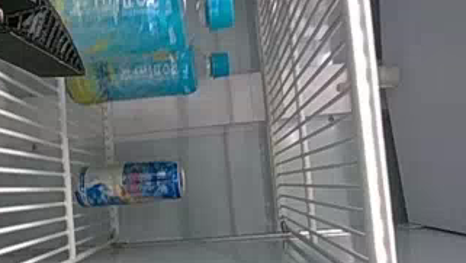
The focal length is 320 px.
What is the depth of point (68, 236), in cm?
36.6
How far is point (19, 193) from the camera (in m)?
0.55
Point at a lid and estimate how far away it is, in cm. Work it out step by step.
Location: (214, 12)
Edge pixels: (206, 14), (234, 14)
Span in pixels = 234 - 206 = 28 px
Physical span ~ 2.4 cm
Depth = focal length * physical span / span in pixels = 320 * 2.4 / 28 = 27.4 cm
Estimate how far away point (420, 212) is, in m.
0.47
